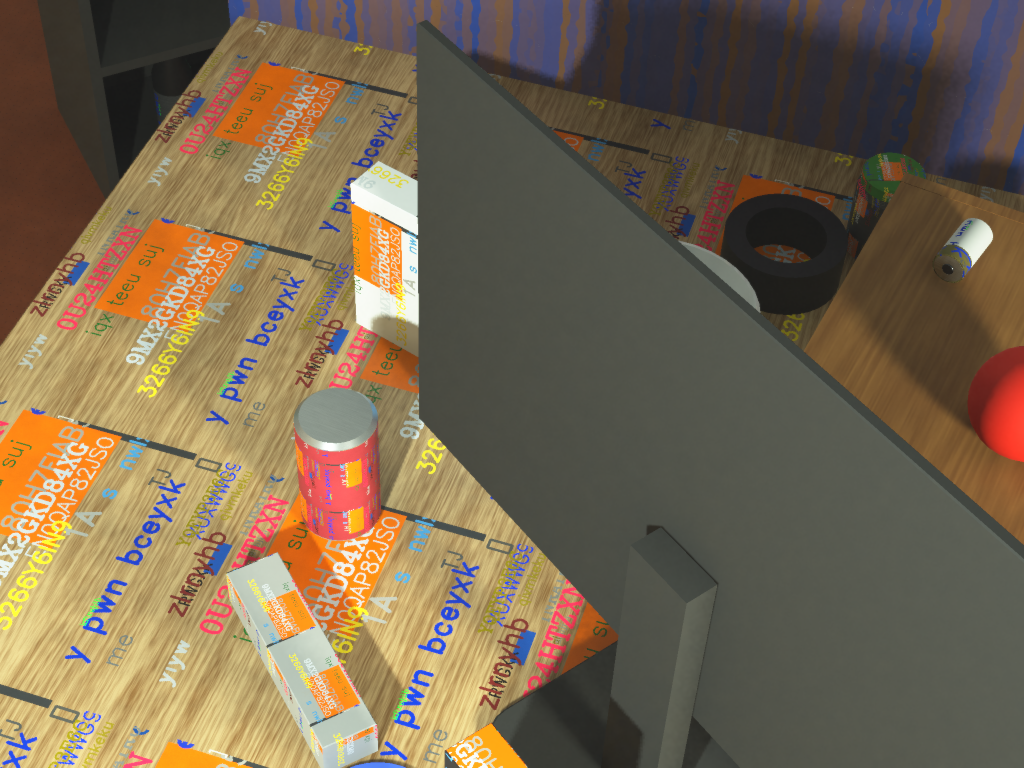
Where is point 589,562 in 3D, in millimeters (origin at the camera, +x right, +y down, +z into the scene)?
(54, 125, 1269)

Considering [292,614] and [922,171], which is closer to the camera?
[292,614]

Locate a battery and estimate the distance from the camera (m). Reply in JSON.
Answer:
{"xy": [962, 250], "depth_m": 1.347}

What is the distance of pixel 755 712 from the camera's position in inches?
45.67

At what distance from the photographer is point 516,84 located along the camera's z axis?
6.241 ft

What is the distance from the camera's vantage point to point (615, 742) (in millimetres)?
1300

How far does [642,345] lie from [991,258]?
423mm

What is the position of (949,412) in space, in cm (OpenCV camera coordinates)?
(30.7, 2.0, 127.1)

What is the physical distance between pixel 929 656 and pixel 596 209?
31.4 centimetres

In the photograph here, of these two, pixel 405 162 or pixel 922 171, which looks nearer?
pixel 922 171

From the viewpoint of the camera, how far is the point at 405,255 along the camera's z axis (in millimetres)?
1549

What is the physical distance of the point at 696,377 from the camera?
3.419 feet

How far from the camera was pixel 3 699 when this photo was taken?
54.20 inches

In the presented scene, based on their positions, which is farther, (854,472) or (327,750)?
(327,750)

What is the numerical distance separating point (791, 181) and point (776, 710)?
0.797 meters

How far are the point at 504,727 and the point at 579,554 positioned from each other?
0.171 metres

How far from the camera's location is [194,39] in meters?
2.571

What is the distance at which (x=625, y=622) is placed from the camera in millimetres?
1199
